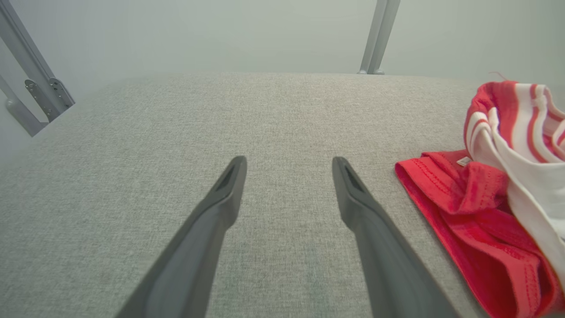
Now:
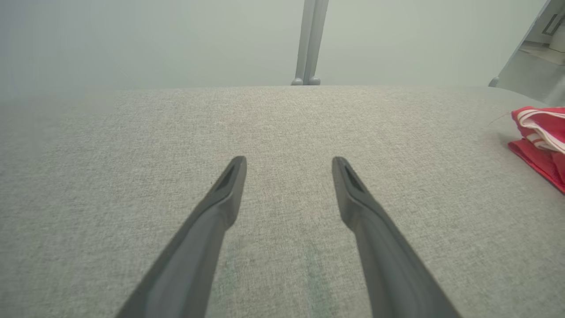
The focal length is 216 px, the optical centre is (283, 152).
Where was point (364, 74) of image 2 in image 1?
[432, 70]
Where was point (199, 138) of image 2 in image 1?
[304, 108]
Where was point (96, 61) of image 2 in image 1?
[195, 49]
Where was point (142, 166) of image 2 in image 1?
[268, 123]
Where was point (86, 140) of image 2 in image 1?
[222, 104]
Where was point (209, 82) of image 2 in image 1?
[281, 71]
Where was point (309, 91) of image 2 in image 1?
[389, 78]
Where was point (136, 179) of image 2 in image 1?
[267, 131]
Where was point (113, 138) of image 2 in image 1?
[241, 104]
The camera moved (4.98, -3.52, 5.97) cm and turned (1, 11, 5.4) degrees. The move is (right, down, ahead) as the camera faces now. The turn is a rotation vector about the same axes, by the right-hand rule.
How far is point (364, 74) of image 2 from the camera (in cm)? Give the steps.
In image 1: (432, 70)
Lens distortion: small
With the camera's turn undone = (432, 70) rotated by (-1, -11, -5.4) degrees = (370, 72)
Shift in x = 370 − 364 = 6 px, too small to triangulate
Depth ≈ 71.6 cm
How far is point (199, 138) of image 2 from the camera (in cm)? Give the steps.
In image 1: (304, 108)
Lens distortion: small
With the camera's turn undone = (304, 108) rotated by (-1, -11, -5.4) degrees = (258, 112)
Shift in x = 258 − 199 = 59 px
Pixels from centre = 258 − 283 = -25 px
Depth = (focal length × move right − pixels from centre × move ahead) / shift = (216 × 4.98 − (-25) × 5.97) / 59 = (1075.68 − (-149.25)) / 59 = 1224.93 / 59 = 20.8 cm
